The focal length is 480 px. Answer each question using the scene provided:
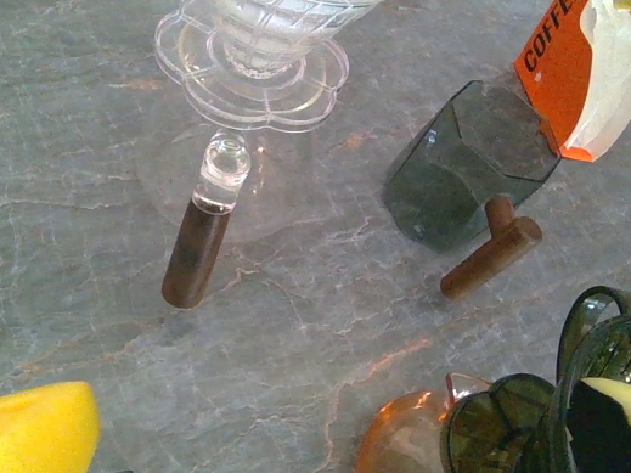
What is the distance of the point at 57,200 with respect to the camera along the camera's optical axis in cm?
29.2

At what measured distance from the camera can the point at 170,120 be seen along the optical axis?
34.4 centimetres

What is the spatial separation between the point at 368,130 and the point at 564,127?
0.20 m

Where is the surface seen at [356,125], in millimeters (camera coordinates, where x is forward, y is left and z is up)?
(400, -35, 93)

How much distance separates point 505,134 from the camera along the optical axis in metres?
0.30

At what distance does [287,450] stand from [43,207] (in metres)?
0.20

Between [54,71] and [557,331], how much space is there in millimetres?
416

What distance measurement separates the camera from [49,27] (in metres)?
0.35

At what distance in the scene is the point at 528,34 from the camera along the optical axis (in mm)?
562

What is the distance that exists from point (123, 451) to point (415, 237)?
23.3 centimetres

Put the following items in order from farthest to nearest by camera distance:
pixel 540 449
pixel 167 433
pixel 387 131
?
1. pixel 387 131
2. pixel 167 433
3. pixel 540 449

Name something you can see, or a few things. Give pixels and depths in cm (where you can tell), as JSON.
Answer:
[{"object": "clear dripper", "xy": [270, 9]}, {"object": "dark grey dripper", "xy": [471, 167], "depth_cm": 29.3}, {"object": "green dripper", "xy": [495, 452], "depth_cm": 19.6}, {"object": "orange saucer", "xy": [398, 471], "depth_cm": 27.4}]

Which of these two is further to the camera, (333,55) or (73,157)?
(73,157)

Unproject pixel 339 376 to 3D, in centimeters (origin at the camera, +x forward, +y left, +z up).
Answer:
(29.5, -1.5, -8.6)

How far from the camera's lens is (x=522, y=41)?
54.9 centimetres

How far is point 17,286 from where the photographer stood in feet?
0.86

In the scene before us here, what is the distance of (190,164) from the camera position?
0.33 m

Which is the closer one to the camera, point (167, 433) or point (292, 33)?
point (292, 33)
